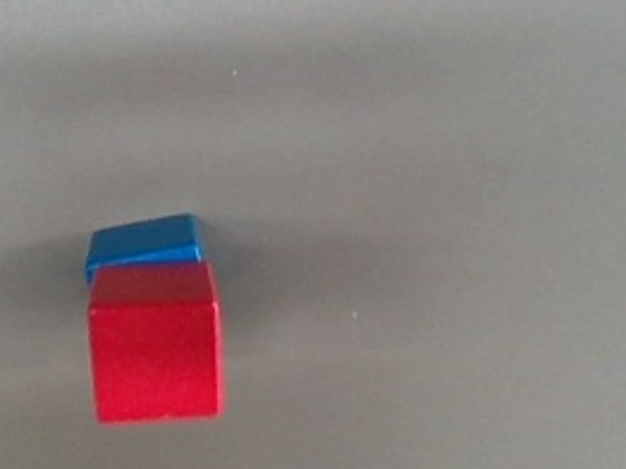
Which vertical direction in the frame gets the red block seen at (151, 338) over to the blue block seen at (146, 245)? up
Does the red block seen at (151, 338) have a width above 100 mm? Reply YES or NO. NO
